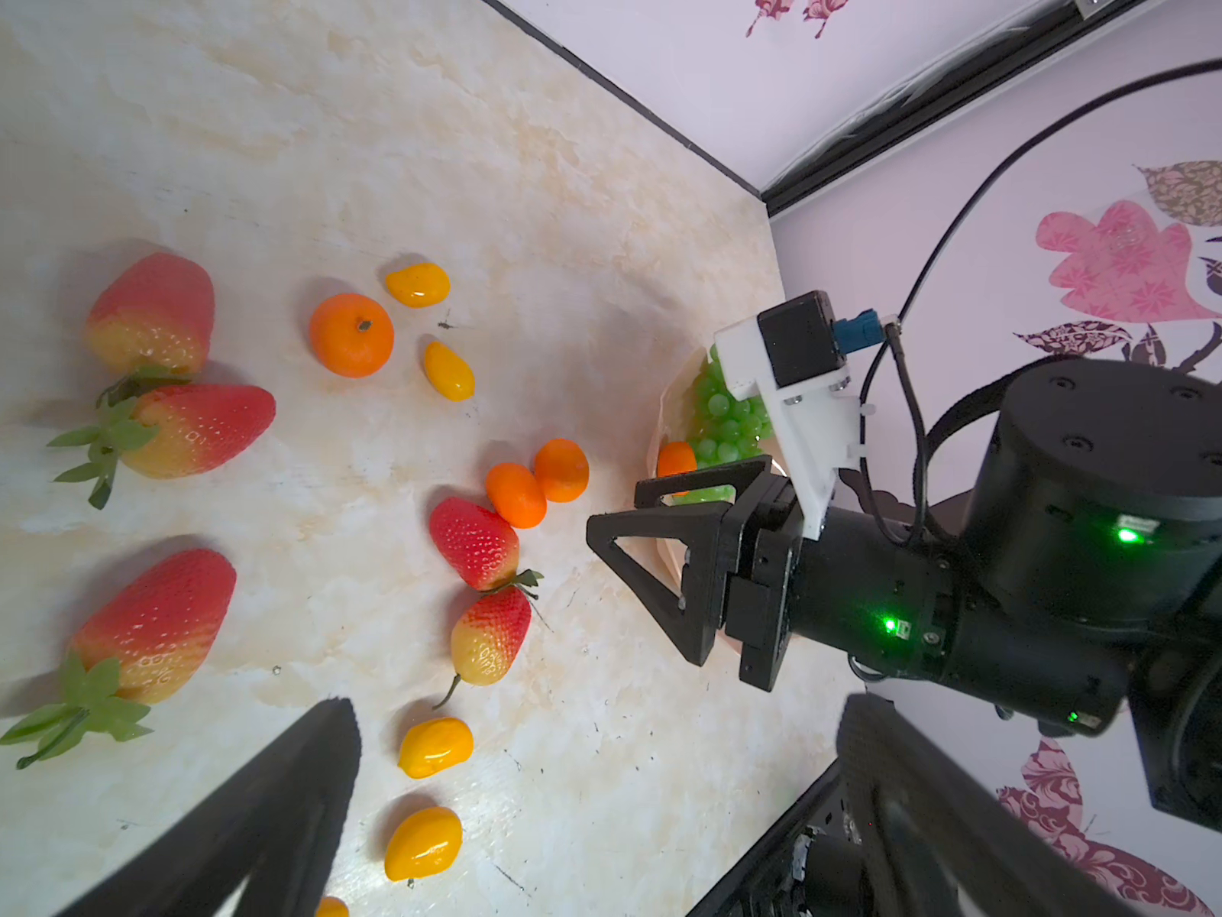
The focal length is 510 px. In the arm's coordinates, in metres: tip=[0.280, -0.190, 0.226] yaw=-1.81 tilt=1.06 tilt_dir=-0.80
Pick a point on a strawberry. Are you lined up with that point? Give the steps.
Strawberry: pixel (140, 644)
Spot straight below the gripper: (284, 682)
Offset right in the picture ≈ -0.057 m
Offset up in the picture ≈ 0.016 m
Picture right, in the arm's axes = (cos(yaw), sin(yaw)) = (cos(-1.81), sin(-1.81)) = (-0.237, -0.972)
Picture up, in the arm's axes = (-sin(yaw), cos(yaw)) = (0.972, -0.237)
Move = offset right · picture right + offset up · picture up = -0.057 · (-0.237, -0.972) + 0.016 · (0.972, -0.237) = (0.029, 0.052) m
Target = tip + move = (0.280, -0.190) + (0.029, 0.052) = (0.309, -0.138) m
Length of the move = √(0.029² + 0.052²) = 0.060 m
Lined up (within 0.02 m)? 0.060 ≥ 0.02, so no
